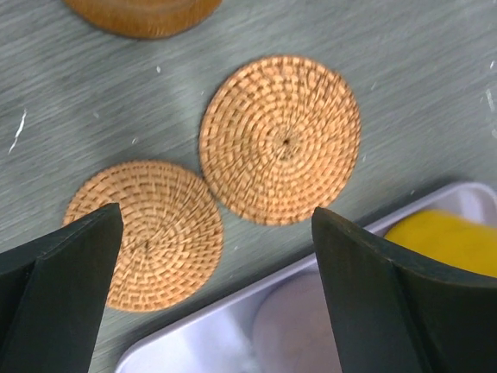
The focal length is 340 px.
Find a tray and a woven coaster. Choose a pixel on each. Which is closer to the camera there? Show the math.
Tray: at (208, 344), depth ≈ 23.7 cm
Woven coaster: at (281, 131), depth ≈ 20.8 cm
Comparison: 20.8 < 23.7
Closer: woven coaster
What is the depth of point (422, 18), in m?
0.217
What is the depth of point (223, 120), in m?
0.199
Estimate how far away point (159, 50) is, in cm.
18.7
